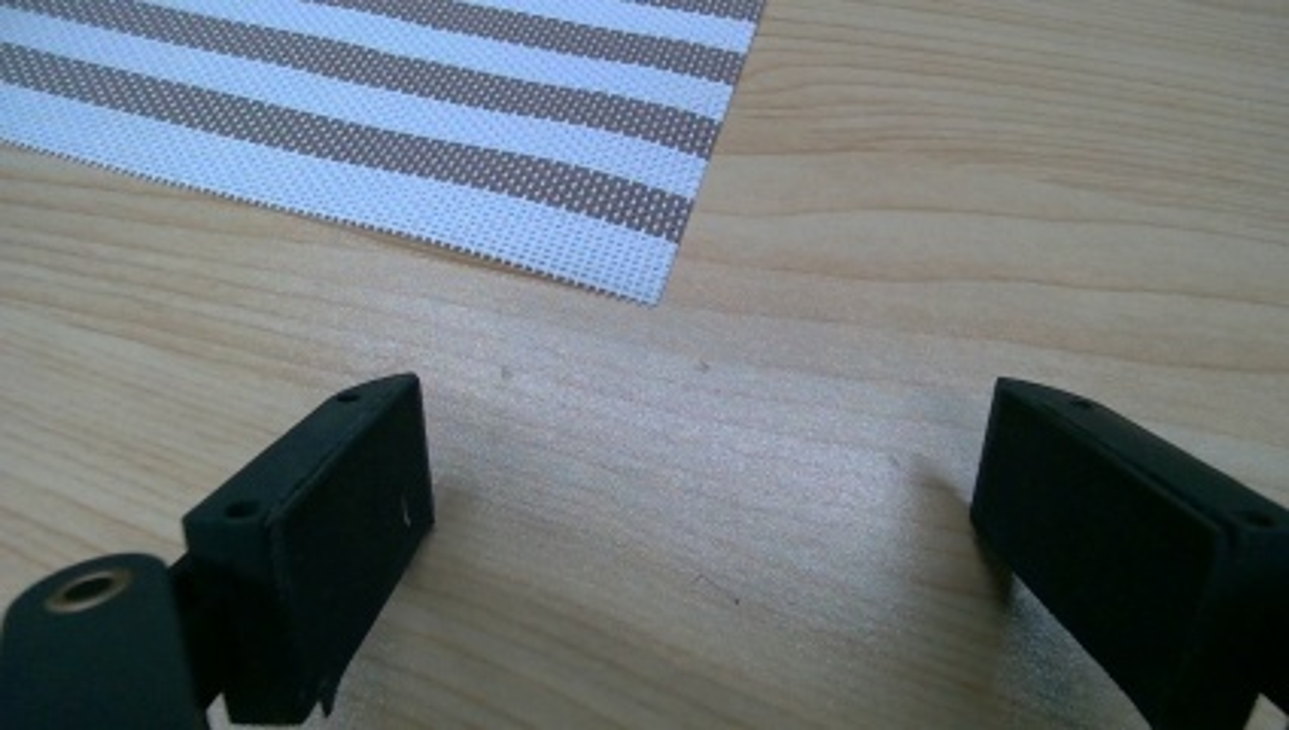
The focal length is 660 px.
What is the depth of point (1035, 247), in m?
0.125
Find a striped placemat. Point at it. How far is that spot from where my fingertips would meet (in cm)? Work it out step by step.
Where the fingertips would meet: at (695, 403), depth ~ 11.2 cm
Striped placemat: at (494, 129), depth ~ 13.9 cm
Ahead = object depth - fingertip depth = 13.9 - 11.2 = 2.7 cm
Right of the fingertips ~ -4.0 cm
Down from the fingertips ~ -5.6 cm
Straight-line distance = sqrt(ahead**2 + right**2 + down**2) = sqrt(2.7**2 + (-4.0)**2 + (-5.6)**2) = 7.4 cm
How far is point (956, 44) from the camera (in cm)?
15.3
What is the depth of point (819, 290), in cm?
12.0
